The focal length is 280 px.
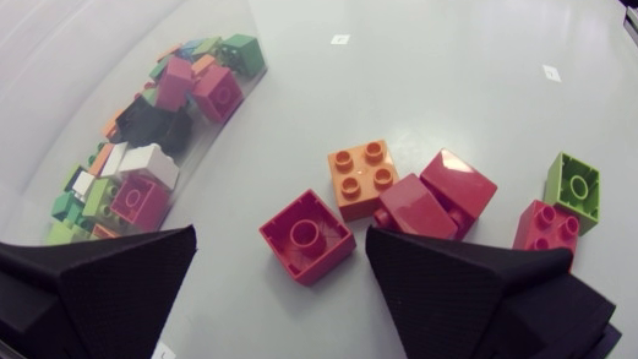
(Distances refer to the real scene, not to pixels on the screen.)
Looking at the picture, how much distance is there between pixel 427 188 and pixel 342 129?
0.080 m

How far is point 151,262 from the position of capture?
0.065 meters

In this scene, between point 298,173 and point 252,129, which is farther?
point 252,129

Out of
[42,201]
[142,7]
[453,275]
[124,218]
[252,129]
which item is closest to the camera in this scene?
[453,275]

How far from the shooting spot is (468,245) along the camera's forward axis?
6.8 centimetres

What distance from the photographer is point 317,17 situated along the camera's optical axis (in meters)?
0.266

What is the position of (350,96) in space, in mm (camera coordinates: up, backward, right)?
(58, -189, 23)

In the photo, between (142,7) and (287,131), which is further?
(287,131)

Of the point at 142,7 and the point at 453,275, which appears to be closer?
the point at 453,275

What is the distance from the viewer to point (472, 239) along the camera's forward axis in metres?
0.121

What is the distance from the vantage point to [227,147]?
19.3cm

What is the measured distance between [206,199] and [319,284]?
95mm

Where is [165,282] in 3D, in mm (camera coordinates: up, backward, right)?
(-33, -72, -46)

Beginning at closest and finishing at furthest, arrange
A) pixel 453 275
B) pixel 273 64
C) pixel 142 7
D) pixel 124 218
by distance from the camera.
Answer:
pixel 453 275 → pixel 142 7 → pixel 124 218 → pixel 273 64

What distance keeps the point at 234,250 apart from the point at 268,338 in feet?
0.178

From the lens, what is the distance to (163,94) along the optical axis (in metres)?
0.140

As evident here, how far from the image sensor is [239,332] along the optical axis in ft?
0.403

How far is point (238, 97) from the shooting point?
207mm

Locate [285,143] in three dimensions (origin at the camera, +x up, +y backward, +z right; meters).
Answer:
(0.023, -0.181, -0.022)

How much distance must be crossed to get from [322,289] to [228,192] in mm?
87

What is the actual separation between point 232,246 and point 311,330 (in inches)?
2.59

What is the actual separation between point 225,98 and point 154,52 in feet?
0.244

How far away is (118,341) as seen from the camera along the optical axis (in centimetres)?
4.4
